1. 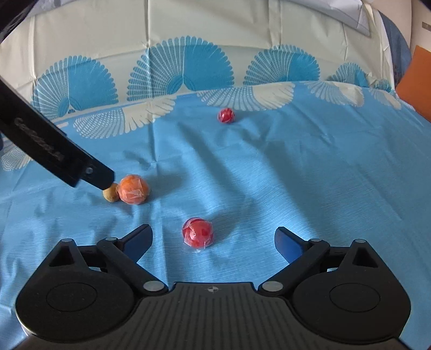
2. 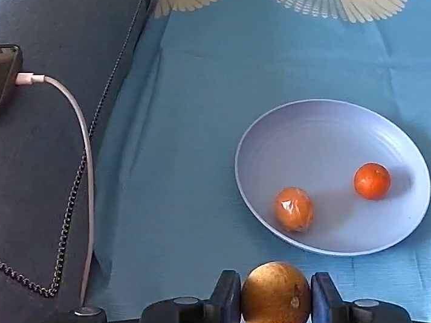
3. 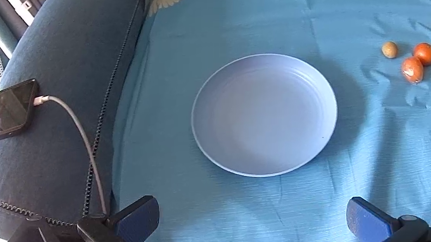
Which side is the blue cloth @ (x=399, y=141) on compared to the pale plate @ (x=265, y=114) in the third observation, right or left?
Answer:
right
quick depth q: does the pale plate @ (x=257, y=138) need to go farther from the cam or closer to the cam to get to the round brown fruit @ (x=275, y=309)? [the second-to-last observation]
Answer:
closer
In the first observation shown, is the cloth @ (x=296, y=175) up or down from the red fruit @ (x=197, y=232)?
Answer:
up
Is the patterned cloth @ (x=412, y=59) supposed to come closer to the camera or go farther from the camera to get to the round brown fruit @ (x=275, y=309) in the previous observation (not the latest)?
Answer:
closer
